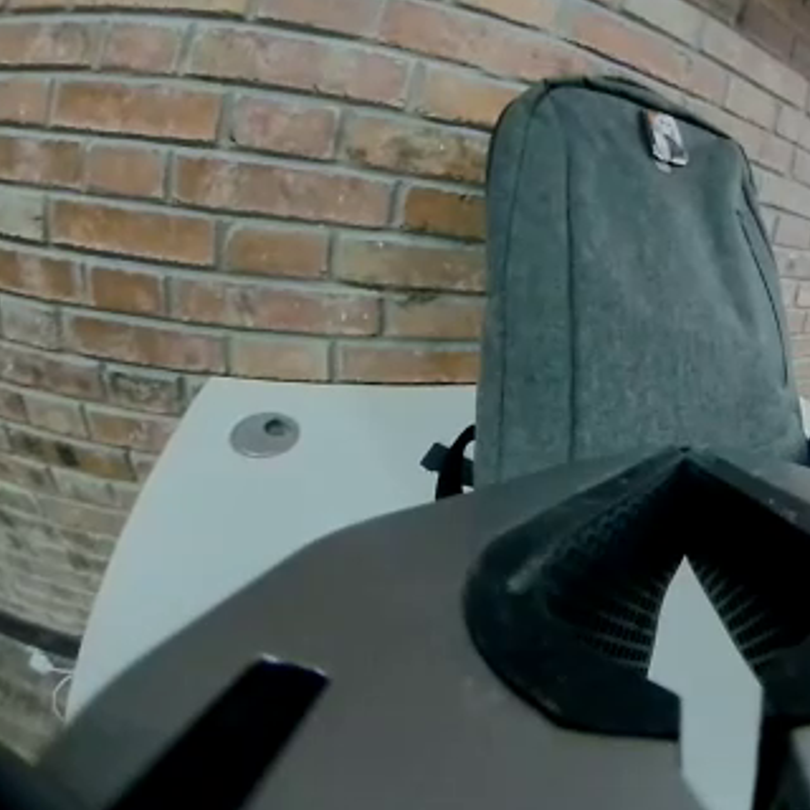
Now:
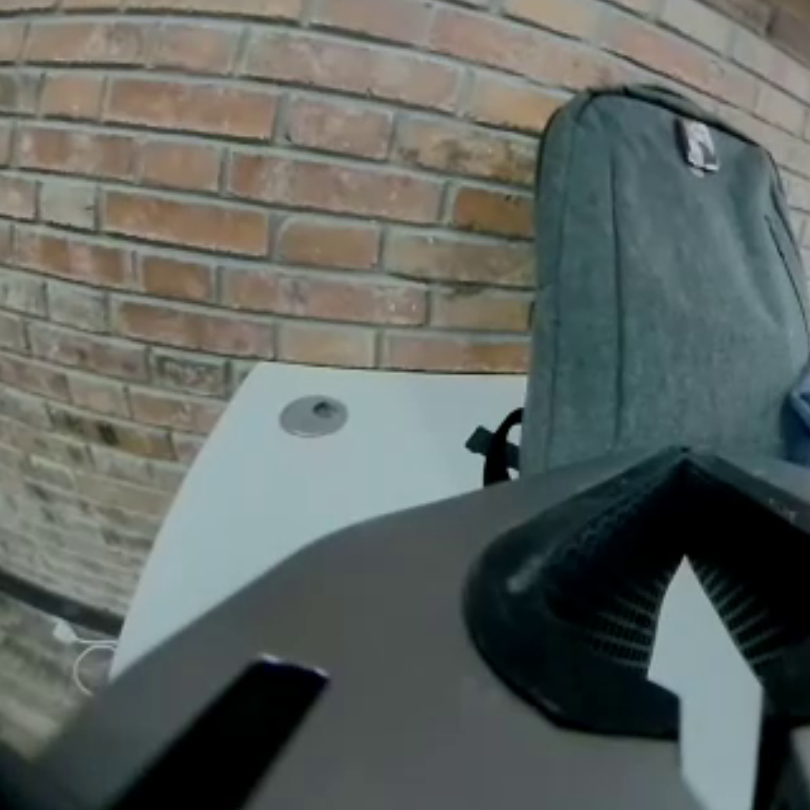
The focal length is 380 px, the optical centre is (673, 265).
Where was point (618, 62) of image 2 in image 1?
[580, 52]
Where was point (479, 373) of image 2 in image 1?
[438, 384]
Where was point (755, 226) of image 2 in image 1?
[726, 223]
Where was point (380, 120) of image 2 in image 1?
[327, 117]
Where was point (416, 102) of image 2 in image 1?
[364, 97]
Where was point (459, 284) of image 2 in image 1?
[413, 291]
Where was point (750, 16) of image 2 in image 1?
[719, 5]
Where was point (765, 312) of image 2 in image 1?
[734, 316]
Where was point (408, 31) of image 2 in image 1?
[357, 23]
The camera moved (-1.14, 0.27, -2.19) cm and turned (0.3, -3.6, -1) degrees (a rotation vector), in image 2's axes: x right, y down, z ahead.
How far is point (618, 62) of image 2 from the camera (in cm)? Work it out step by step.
Match in image 1: (580, 52)
Lens distortion: too large to triangulate
Depth by eye ≈ 41.7 cm
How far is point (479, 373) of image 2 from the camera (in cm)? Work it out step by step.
Match in image 1: (438, 384)
Lens distortion: too large to triangulate
Depth by eye ≈ 43.2 cm
